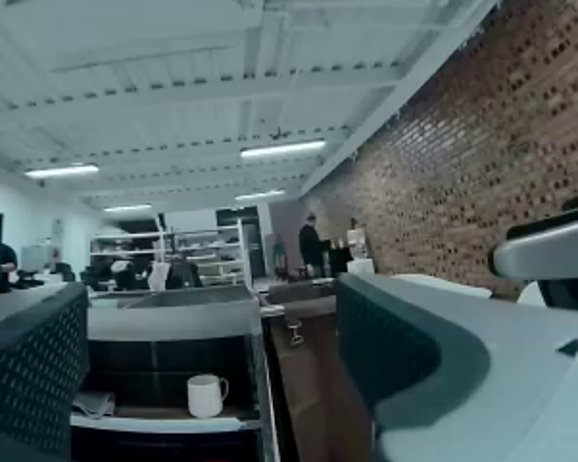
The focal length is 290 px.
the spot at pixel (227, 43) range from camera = 171.4 centimetres
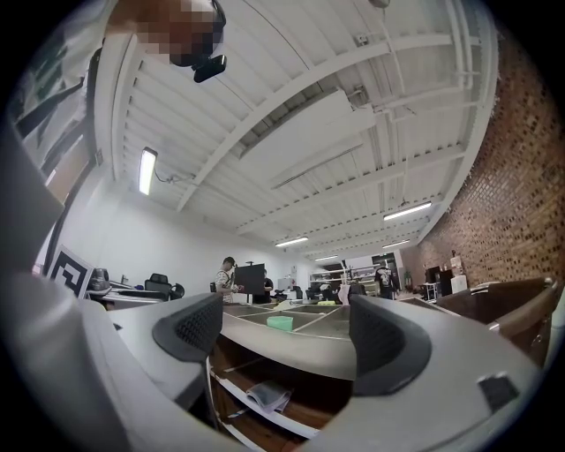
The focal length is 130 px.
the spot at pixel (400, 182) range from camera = 218.6 centimetres
